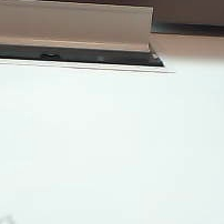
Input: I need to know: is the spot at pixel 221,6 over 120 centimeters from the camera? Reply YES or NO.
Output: NO.
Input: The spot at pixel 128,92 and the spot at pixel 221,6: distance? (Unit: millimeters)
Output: Around 269 millimeters.
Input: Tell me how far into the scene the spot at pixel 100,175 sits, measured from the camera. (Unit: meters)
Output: Around 0.429 meters.
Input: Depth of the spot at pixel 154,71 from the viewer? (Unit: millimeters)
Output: Around 653 millimeters.
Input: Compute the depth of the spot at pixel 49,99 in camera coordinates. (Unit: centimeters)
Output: Around 54.6 centimeters.
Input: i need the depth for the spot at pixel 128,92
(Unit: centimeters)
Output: Around 58.4 centimeters.
